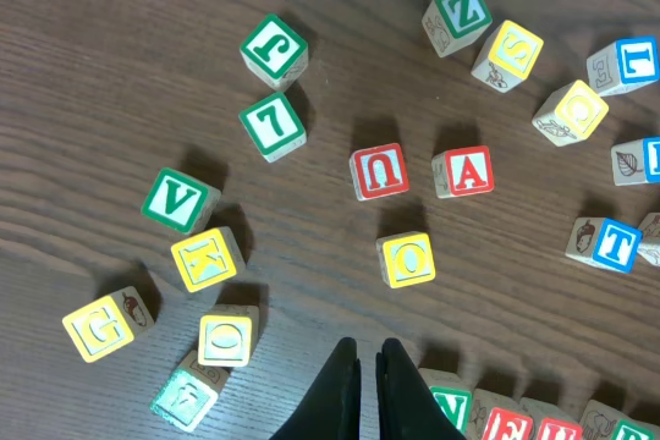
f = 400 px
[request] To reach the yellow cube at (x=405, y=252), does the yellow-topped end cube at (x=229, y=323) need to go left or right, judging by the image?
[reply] Right.
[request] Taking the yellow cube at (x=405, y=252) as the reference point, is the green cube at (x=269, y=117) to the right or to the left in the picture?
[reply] Left.
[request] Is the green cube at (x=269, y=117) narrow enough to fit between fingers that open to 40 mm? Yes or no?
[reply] Yes.
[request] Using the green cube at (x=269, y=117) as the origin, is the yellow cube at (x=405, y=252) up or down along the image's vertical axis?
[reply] Down.
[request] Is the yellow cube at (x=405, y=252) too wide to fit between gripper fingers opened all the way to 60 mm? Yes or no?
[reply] No.
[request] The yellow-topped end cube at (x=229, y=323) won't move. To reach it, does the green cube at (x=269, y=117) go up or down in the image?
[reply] Down.
